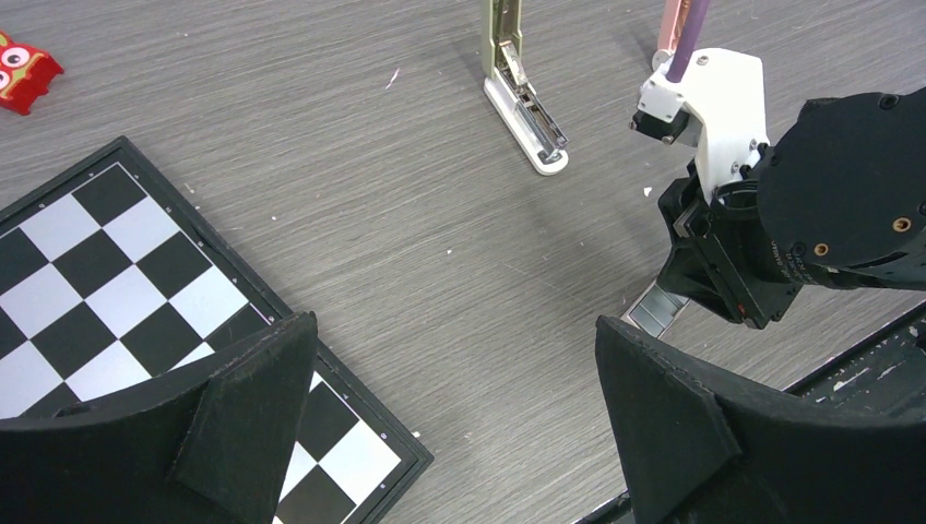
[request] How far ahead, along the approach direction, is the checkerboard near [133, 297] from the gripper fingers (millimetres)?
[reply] 95
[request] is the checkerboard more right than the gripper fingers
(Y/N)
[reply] N
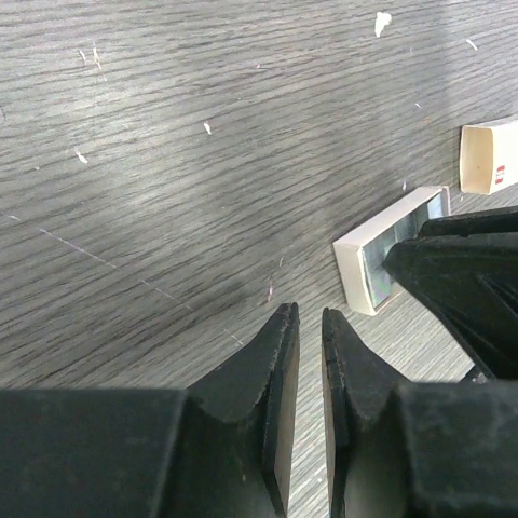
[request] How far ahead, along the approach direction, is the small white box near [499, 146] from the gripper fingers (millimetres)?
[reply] 94
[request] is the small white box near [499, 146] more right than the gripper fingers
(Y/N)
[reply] Y
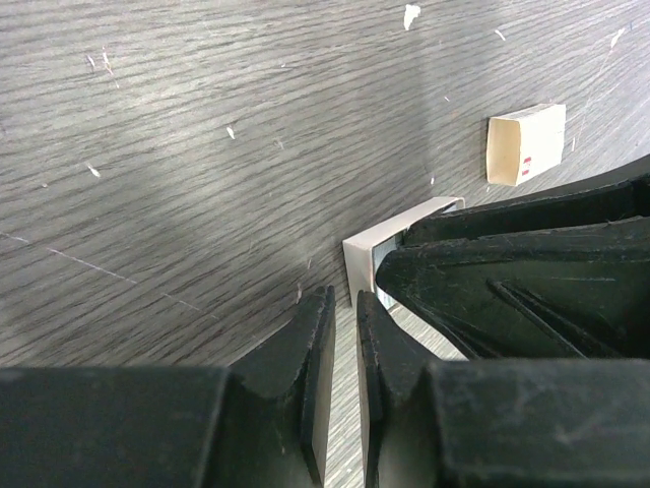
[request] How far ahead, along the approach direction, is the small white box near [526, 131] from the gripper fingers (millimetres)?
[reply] 86
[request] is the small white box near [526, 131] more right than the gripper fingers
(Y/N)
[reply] Y
